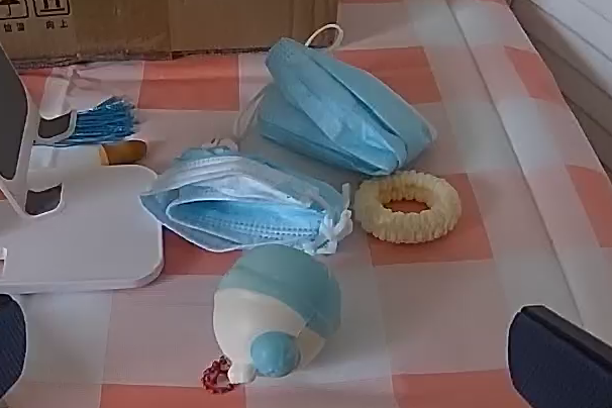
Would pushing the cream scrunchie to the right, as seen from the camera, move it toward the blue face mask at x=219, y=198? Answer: no
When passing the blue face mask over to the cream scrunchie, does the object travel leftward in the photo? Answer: no
